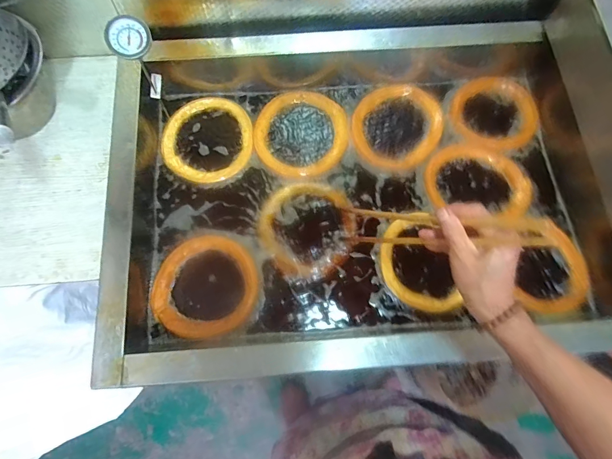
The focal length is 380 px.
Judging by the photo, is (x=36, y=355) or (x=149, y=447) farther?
(x=149, y=447)

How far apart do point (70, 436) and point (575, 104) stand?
47.62 inches

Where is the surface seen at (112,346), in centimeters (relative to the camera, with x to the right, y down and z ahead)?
(-26.7, 16.2, 52.1)

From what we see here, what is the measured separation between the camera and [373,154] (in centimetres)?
72.1

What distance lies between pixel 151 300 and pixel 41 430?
49.9cm

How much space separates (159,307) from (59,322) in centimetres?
21.4

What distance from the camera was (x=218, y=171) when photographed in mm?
703

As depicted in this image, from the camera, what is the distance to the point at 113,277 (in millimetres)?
556

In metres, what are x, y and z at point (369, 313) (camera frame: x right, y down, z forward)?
(0.106, 0.140, 0.627)

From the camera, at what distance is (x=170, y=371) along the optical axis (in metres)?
0.522

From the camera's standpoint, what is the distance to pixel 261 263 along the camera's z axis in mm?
647

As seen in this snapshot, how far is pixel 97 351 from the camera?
1.696 feet

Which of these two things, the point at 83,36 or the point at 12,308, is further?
the point at 83,36

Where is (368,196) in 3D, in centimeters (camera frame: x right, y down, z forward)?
(11.3, -6.0, 68.9)

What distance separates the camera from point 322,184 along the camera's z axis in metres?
0.696

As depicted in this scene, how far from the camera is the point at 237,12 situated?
67.2cm

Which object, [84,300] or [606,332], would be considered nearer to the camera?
[606,332]

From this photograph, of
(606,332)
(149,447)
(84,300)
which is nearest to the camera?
(606,332)

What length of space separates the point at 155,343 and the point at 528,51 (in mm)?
830

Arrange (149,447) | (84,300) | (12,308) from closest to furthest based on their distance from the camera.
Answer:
1. (12,308)
2. (84,300)
3. (149,447)

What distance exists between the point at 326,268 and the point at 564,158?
46.6 centimetres

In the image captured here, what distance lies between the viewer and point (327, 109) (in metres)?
0.738

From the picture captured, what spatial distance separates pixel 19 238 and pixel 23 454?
54.1 centimetres
